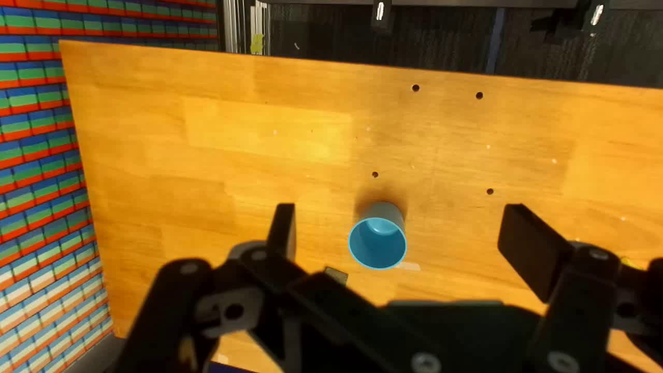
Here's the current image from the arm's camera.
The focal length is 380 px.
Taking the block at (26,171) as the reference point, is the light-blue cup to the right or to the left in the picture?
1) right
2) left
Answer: 1) right
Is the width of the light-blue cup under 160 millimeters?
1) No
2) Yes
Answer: 2) Yes
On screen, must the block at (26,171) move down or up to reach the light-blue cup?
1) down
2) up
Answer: 1) down
